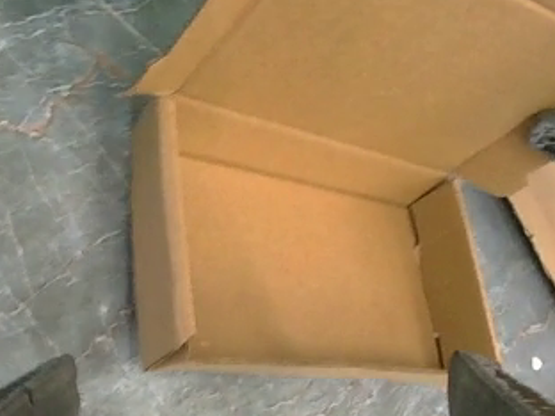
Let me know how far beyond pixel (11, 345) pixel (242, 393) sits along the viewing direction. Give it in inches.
1.5
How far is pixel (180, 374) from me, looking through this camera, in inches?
8.7
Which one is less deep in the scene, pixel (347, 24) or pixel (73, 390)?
pixel (73, 390)
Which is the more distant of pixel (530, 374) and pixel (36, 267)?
pixel (530, 374)
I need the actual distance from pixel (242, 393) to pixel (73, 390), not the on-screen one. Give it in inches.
3.9
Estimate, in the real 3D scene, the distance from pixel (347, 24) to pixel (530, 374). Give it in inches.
8.3
